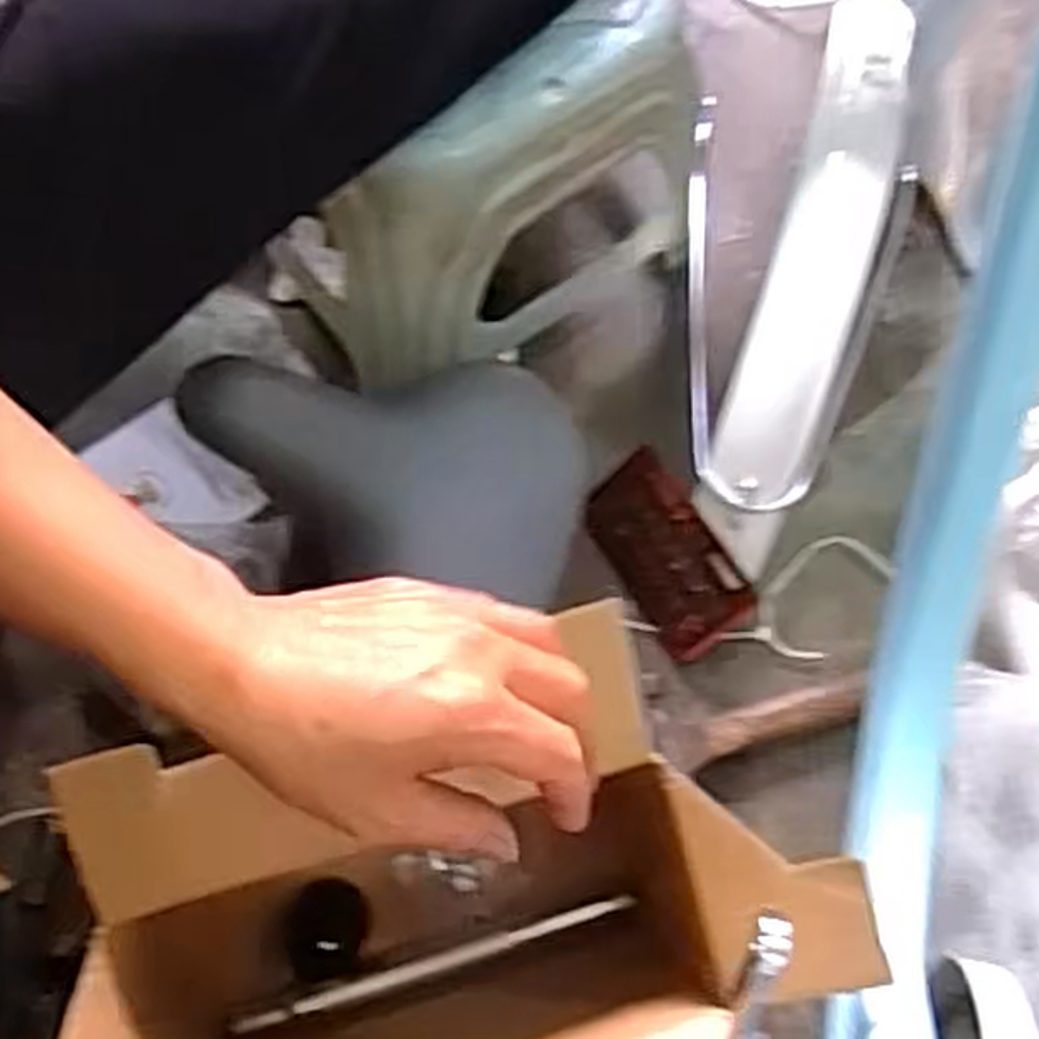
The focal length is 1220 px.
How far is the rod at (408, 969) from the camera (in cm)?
72.0
